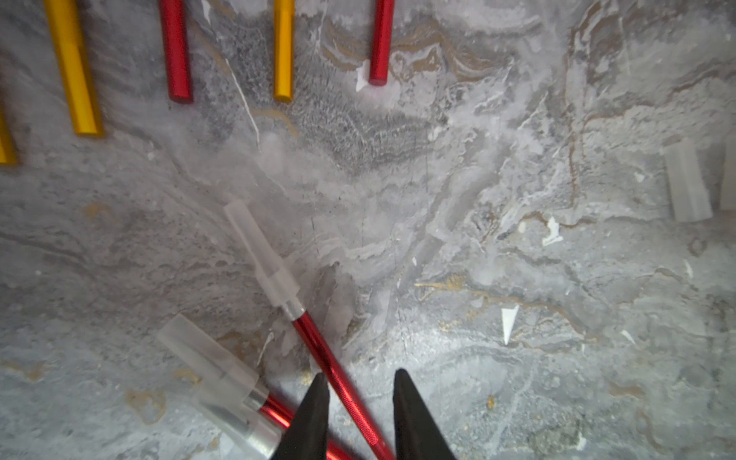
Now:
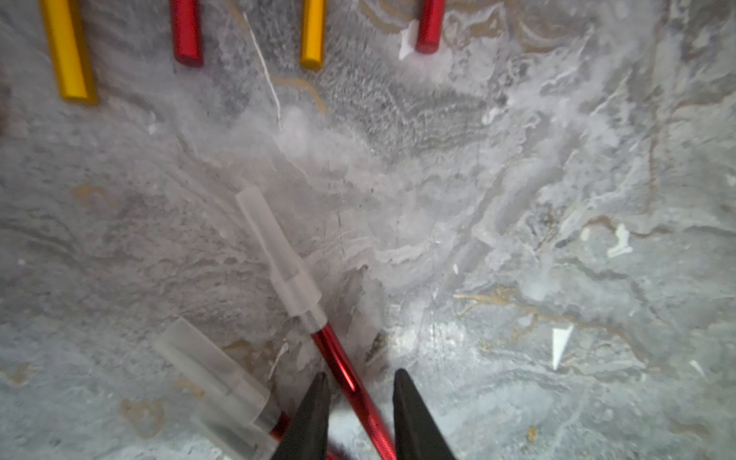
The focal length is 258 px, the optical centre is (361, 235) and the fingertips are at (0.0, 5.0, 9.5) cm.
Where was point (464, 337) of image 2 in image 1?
[425, 319]
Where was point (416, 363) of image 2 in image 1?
[386, 345]
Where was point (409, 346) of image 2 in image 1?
[379, 330]
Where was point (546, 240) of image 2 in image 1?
[489, 234]
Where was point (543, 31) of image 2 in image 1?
[473, 64]
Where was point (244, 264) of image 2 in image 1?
[232, 265]
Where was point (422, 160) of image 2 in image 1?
[380, 171]
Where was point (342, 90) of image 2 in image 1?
[310, 118]
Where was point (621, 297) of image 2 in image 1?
[557, 279]
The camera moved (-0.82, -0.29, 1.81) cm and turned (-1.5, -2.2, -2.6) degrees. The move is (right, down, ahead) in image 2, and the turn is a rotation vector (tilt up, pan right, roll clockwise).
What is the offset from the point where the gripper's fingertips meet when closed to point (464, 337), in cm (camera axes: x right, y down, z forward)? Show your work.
In image 1: (425, 319)
Lens distortion: small
With the camera's turn undone = (425, 319) rotated by (1.5, 2.2, 2.6) degrees = (431, 315)
Parallax in x = 431 - 464 = -33 px
Pixels from centre = 431 - 361 = 70 px
Depth = (focal length * move right - pixels from centre * move ahead) / parallax = (258 * (-0.82) - 70 * 1.81) / (-33) = (-211.56 - 126.7) / (-33) = -338.26 / (-33) = 10.3 cm
Right of the camera ≈ 4.1 cm
Down from the camera ≈ 3.8 cm
Offset = (right, down, depth) - fingertips = (4.1, 3.8, 10.3) - (0.0, 5.0, 9.5) = (4.1, -1.2, 0.8) cm
If I closed now, would that point be between the fingertips? maybe
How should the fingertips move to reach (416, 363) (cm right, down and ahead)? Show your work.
In image 1: (386, 345)
Lens distortion: small
With the camera's turn undone = (386, 345) rotated by (1.5, 2.2, 2.6) degrees = (391, 339)
Parallax in x = 391 - 416 = -25 px
Pixels from centre = 391 - 361 = 30 px
Depth = (focal length * move right - pixels from centre * move ahead) / parallax = (258 * (-0.82) - 30 * 1.81) / (-25) = (-211.56 - 54.3) / (-25) = -265.86 / (-25) = 10.6 cm
Right of the camera ≈ 2.3 cm
Down from the camera ≈ 5.0 cm
Offset = (right, down, depth) - fingertips = (2.3, 5.0, 10.6) - (0.0, 5.0, 9.5) = (2.3, 0.0, 1.1) cm
If I closed now, would that point be between the fingertips? maybe
